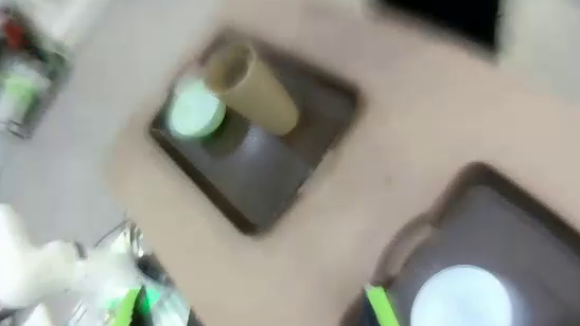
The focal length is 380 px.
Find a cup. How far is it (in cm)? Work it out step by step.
Position in the image: (256, 98)
Edges: (233, 109), (271, 72)
Size in the image = √((271 - 233)² + (109 - 72)²) = 53 px
Actual size ≈ 7.4 cm
Distance = focal length · actual size / size in the image = 380 · 7.4 / 53 = 53.1 cm
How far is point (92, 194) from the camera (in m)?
2.458
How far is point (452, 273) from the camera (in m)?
0.367
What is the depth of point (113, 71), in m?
2.814
